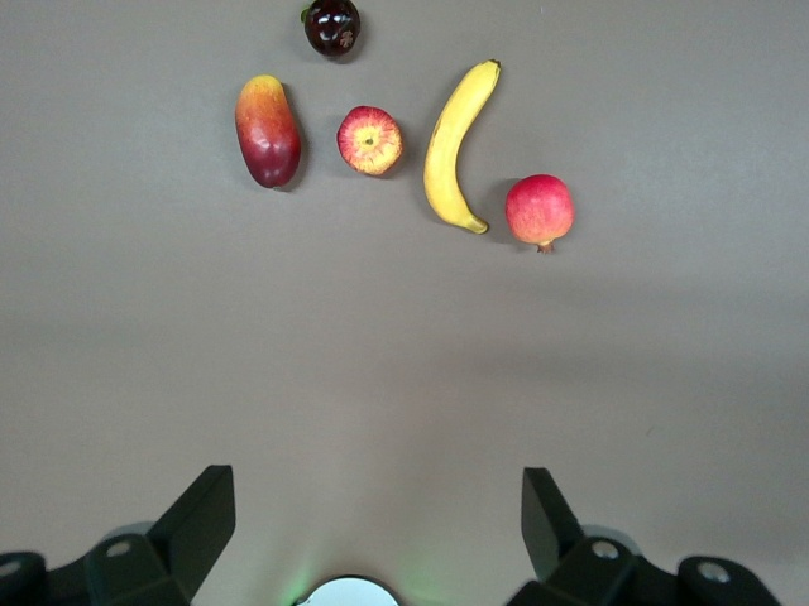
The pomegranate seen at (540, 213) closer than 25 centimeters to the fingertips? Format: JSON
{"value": false}

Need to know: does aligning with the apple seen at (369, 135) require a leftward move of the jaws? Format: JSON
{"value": true}

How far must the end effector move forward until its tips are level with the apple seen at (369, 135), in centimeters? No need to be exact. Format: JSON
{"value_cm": 38}

